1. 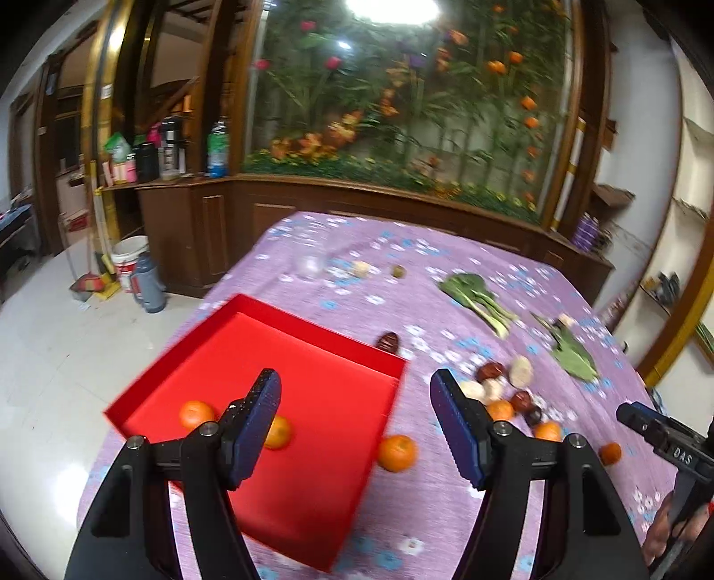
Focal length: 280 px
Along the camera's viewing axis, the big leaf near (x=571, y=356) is thirty-seven centimetres out.
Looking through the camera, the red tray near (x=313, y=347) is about thirty-three centimetres away.
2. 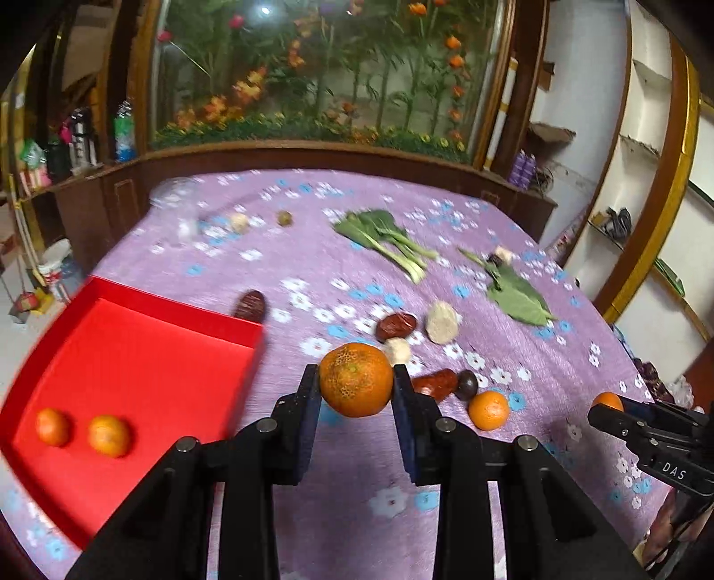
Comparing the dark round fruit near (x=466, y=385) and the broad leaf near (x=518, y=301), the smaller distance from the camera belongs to the dark round fruit.
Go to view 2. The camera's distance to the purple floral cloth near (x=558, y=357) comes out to twenty-eight centimetres.
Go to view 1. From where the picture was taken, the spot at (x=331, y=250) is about fifty-six centimetres away.
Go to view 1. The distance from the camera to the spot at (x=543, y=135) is one hundred seven centimetres.
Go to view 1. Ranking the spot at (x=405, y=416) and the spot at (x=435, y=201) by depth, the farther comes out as the spot at (x=435, y=201).
